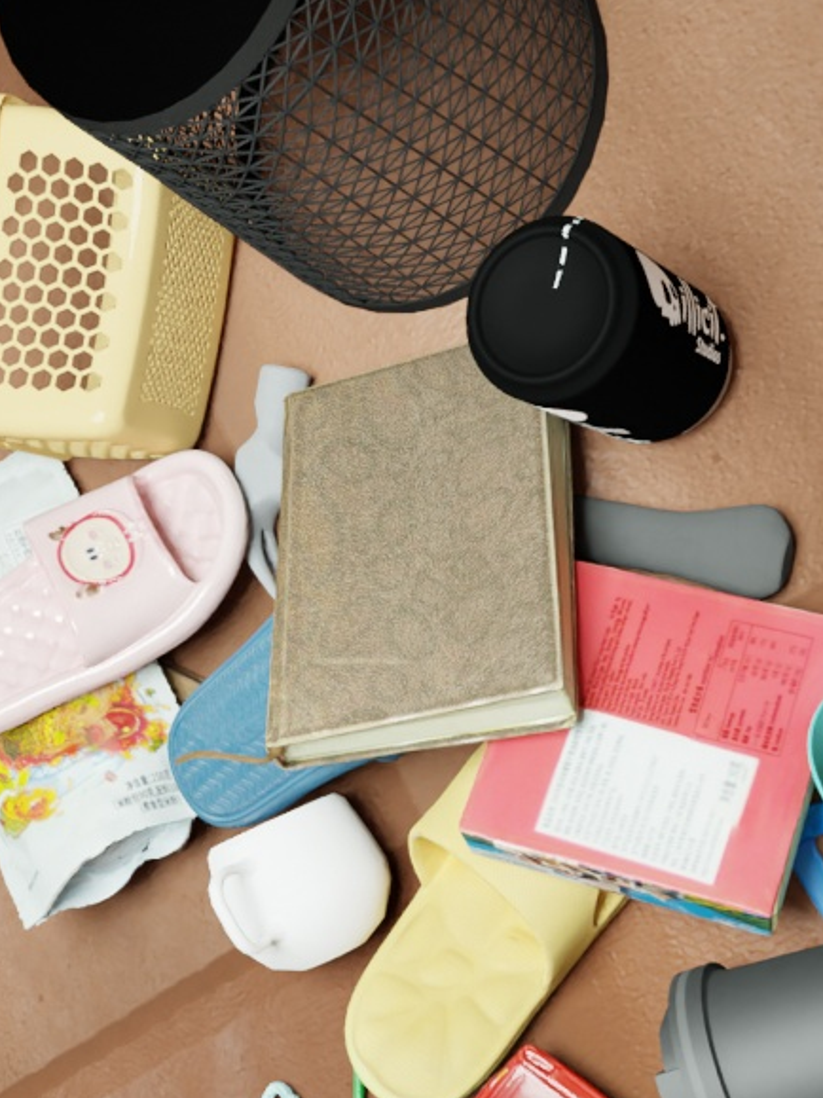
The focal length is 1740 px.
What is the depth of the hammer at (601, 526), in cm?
88.5
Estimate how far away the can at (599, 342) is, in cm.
79.0
